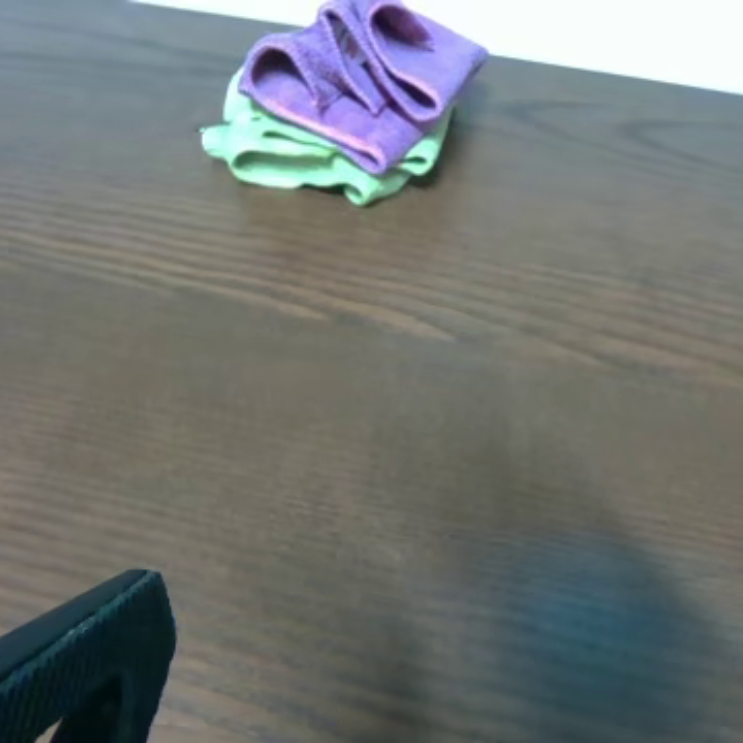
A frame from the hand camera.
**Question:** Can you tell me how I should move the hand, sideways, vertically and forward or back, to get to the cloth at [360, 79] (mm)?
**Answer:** Left 64 mm / up 55 mm / forward 335 mm

